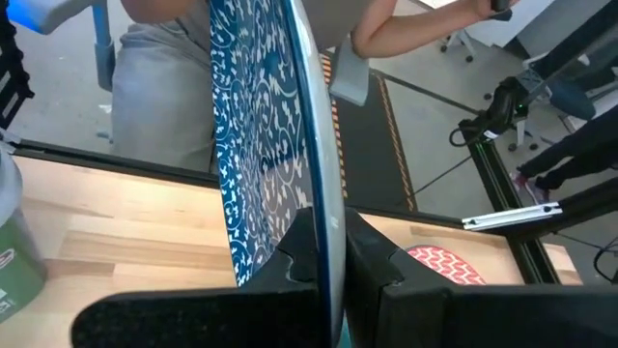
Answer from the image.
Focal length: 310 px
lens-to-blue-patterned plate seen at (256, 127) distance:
140 mm
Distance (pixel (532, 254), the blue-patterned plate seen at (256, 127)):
700 mm
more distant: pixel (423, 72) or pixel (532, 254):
pixel (423, 72)
